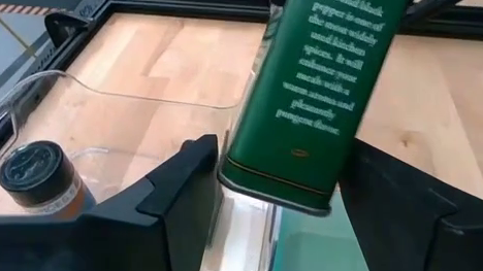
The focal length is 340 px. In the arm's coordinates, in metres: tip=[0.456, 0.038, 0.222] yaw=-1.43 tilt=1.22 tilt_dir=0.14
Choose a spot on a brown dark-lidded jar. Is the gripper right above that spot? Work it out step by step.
Brown dark-lidded jar: pixel (40, 179)
Spot straight below the gripper: (275, 154)
Error right in the image ≈ -0.157 m
Error up in the image ≈ 0.070 m, ignoring height (the point only appears below the landing spot because of the viewpoint)
Image right, in the arm's axes = (cos(yaw), sin(yaw)) = (cos(-1.43), sin(-1.43)) = (0.140, -0.990)
Image up, in the arm's axes = (-sin(yaw), cos(yaw)) = (0.990, 0.140)
Move = error right * image right + error up * image up = -0.157 * (0.140, -0.990) + 0.070 * (0.990, 0.140) = (0.047, 0.165) m
New position = tip + move = (0.456, 0.038) + (0.047, 0.165) = (0.503, 0.203) m
Distance to move = sqrt(0.047^2 + 0.165^2) = 0.172 m
Lined up (within 0.02 m)? 0.172 >= 0.02, so no
